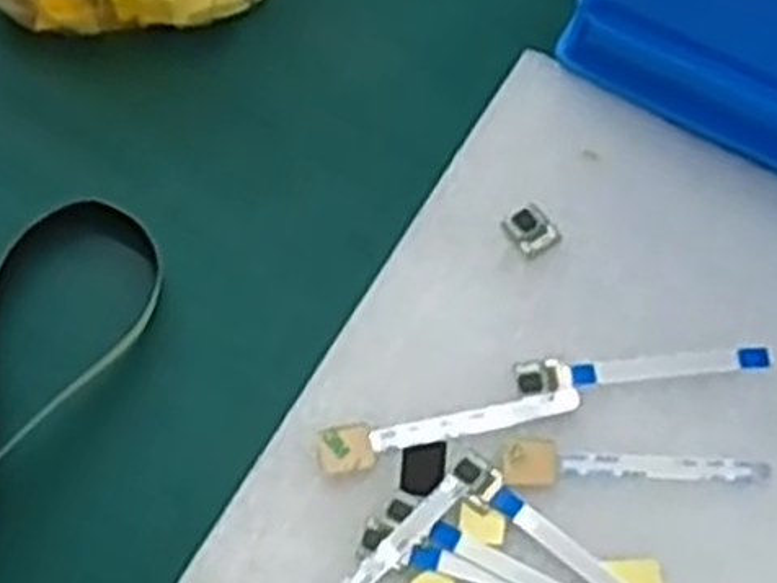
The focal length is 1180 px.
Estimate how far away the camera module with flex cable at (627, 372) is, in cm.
27.9
